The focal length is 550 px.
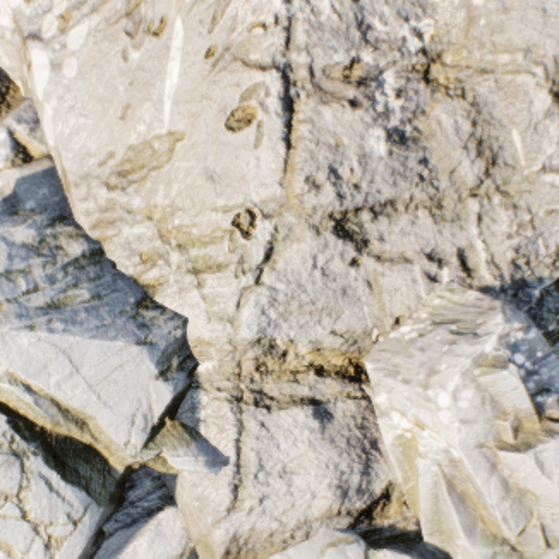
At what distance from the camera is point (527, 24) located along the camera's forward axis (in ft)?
28.7

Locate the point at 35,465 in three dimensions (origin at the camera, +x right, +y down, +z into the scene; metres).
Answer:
(-3.66, 2.79, 7.45)

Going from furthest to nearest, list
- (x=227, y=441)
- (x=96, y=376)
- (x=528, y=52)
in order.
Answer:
1. (x=528, y=52)
2. (x=227, y=441)
3. (x=96, y=376)

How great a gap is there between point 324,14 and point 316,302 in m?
4.02

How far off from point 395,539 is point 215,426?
3509 millimetres

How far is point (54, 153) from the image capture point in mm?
9128

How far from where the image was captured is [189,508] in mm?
8386

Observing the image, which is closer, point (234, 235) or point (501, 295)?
point (234, 235)

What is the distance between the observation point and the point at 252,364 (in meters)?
8.48

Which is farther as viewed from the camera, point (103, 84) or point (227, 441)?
point (103, 84)

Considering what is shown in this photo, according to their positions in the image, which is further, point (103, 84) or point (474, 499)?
point (103, 84)

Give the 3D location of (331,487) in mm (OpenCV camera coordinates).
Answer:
(788, 3285, 8448)

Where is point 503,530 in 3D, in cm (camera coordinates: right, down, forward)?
(309, 358, 793)

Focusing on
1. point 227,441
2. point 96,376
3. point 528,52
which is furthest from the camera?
point 528,52

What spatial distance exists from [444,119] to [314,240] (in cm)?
253

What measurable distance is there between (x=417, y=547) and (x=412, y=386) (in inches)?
115

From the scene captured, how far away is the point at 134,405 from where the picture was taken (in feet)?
25.7

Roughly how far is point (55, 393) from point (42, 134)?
4537 millimetres

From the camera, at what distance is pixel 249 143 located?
330 inches

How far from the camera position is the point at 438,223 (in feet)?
28.9

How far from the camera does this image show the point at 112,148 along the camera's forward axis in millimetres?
8769

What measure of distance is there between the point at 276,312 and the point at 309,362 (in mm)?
985

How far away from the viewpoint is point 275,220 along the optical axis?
835 cm
